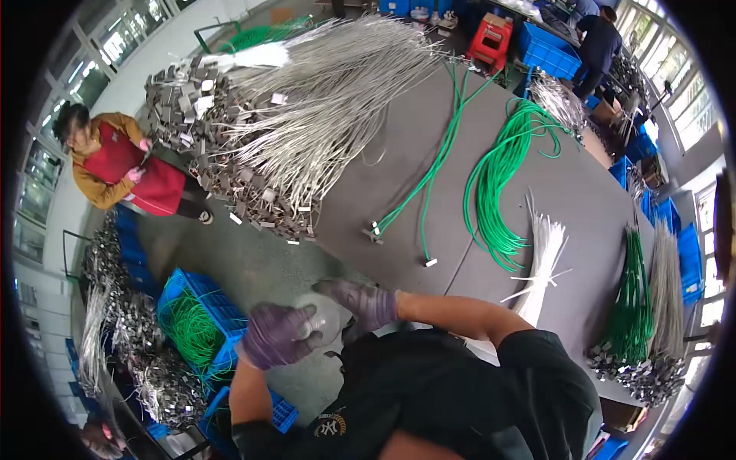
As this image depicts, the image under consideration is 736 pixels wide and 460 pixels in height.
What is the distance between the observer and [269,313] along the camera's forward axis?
0.277m

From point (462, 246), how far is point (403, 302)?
1.025 ft

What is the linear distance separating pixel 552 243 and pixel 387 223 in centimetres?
53.4

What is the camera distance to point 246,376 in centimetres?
26.3

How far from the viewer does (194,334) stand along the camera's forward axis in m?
0.980

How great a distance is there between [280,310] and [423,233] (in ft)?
1.504

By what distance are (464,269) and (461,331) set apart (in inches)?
11.69

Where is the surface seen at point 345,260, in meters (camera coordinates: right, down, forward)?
(-0.085, 0.102, 0.718)

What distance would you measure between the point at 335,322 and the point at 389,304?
10.8 centimetres

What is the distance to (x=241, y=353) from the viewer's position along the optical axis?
0.270 meters

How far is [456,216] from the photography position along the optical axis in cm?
67.7

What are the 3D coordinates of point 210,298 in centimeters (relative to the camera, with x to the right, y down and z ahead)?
(-100.2, 43.7, 115.5)

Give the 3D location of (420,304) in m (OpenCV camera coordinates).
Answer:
(0.086, 0.140, 0.407)

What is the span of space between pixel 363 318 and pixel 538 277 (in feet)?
1.755

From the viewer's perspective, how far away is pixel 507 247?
0.628m

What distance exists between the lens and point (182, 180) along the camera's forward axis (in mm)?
1054

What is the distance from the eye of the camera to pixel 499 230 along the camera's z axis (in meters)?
0.641

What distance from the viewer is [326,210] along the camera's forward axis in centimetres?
72.9
